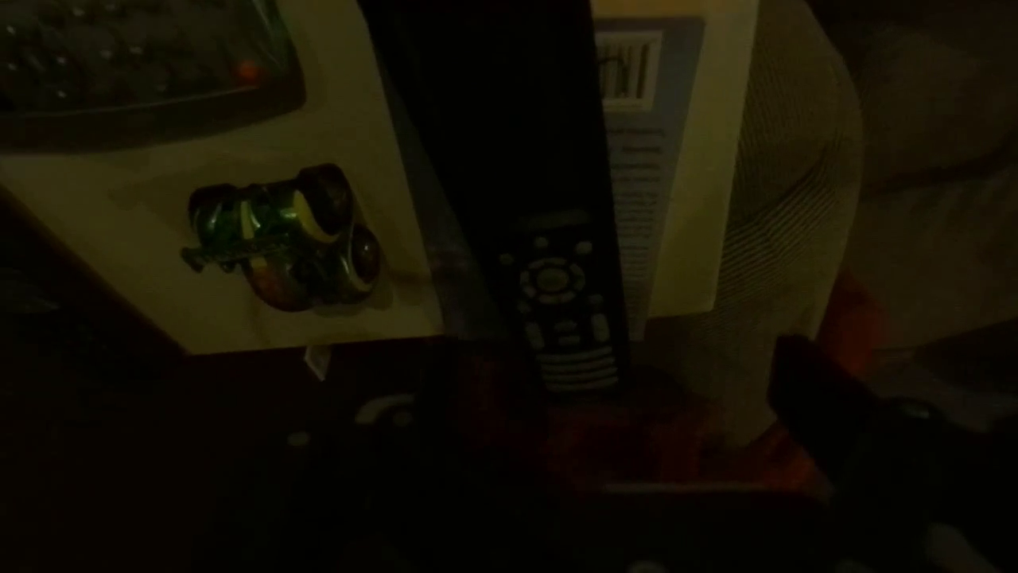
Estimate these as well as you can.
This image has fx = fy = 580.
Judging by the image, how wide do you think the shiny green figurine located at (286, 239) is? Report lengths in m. 0.079 m.
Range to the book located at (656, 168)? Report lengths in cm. 22.0 cm.
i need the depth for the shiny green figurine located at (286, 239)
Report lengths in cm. 23.7 cm.
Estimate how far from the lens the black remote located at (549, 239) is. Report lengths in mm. 213 mm.
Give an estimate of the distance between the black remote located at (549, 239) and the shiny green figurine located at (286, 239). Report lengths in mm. 108 mm.
